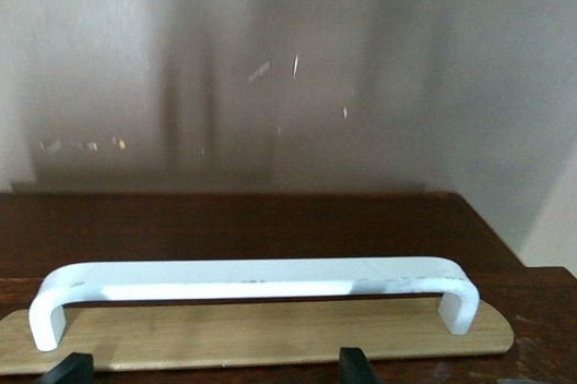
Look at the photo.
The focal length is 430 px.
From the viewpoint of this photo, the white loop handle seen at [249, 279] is 15.9 centimetres away.
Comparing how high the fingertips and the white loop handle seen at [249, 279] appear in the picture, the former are lower.
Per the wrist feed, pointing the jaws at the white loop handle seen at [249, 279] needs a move up.
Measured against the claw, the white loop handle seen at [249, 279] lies right.
